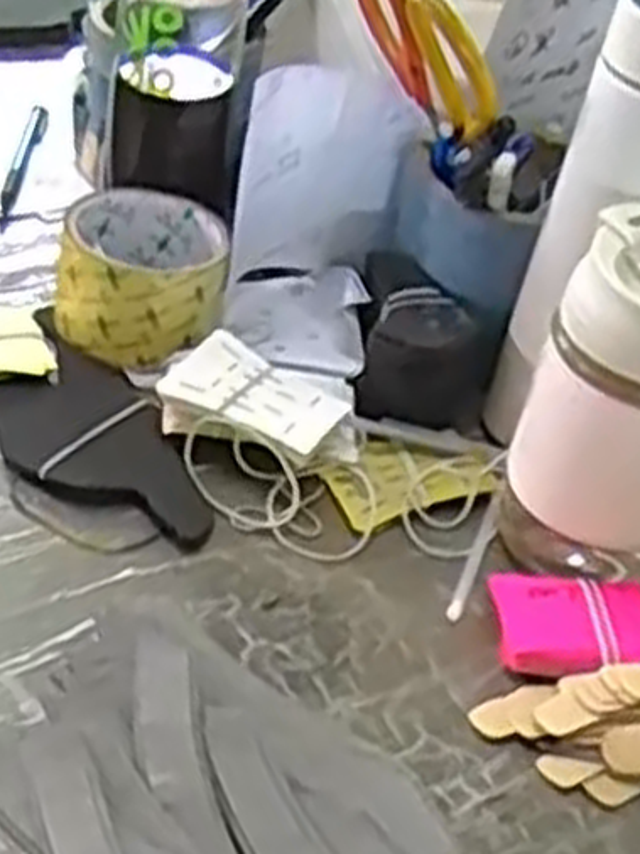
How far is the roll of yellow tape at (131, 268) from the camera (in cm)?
69.2
